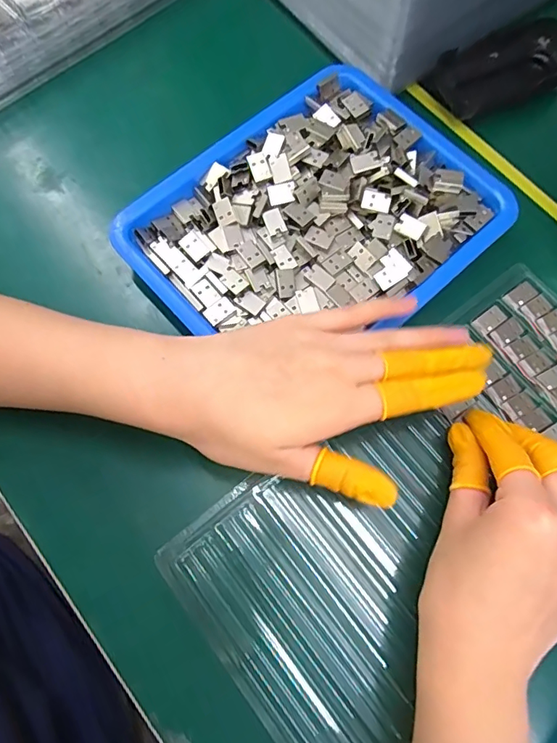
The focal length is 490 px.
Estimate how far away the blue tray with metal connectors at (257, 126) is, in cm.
32.1
